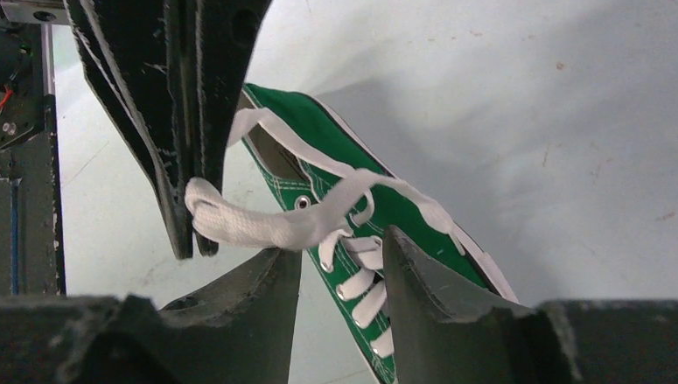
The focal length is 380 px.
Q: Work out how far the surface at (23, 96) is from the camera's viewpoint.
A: 428 millimeters
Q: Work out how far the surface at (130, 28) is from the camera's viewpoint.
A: 88 millimeters
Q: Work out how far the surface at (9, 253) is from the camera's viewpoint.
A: 394 millimeters
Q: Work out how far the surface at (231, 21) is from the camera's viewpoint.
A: 97 millimeters
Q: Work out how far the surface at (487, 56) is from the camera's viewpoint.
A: 252 millimeters
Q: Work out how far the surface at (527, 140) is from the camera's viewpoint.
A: 233 millimeters
